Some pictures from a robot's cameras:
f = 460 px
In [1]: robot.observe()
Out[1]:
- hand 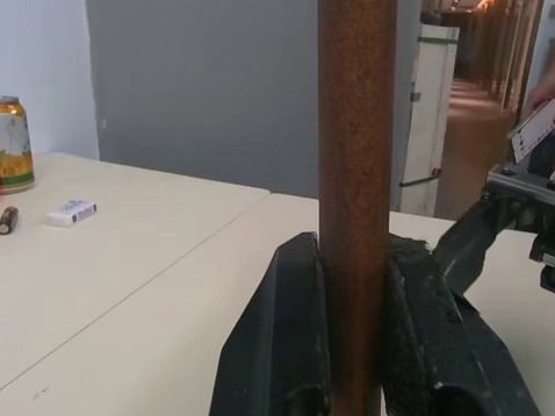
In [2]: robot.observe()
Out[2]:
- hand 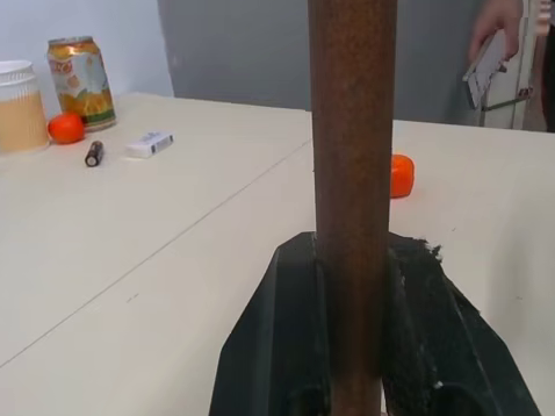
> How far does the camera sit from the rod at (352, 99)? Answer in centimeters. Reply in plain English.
The camera is separated from the rod at (352, 99) by 6.9 centimeters.
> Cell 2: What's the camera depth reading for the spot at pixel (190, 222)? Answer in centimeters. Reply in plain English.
The spot at pixel (190, 222) is at a depth of 39.4 centimeters.
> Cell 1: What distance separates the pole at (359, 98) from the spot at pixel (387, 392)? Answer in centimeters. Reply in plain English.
The distance separating the pole at (359, 98) and the spot at pixel (387, 392) is roughly 4.9 centimeters.
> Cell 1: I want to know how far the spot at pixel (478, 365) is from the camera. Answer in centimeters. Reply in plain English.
The distance between the lens and the spot at pixel (478, 365) is 5.9 centimeters.
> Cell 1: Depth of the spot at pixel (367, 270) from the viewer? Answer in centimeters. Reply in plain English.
The depth of the spot at pixel (367, 270) is 7.7 centimeters.
